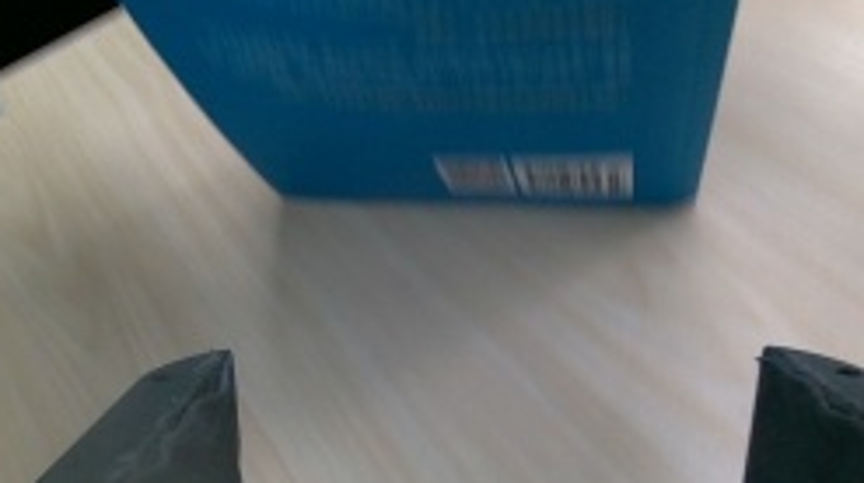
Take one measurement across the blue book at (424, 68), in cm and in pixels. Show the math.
Real size ≈ 17.7 cm
Endpoints: (173, 68), (722, 68)
Apparent size = 722 - 173 = 549 px
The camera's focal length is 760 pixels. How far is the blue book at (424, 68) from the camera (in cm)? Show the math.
Distance = focal length * real size / apparent size = 760 * 17.7 / 549 = 24.5 cm
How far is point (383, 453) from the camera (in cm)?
25.3
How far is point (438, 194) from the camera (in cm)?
30.5
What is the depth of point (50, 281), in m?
0.334
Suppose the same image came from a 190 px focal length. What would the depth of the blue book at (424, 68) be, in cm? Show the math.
Distance = focal length * real size / apparent size = 190 * 17.7 / 549 = 6.1 cm
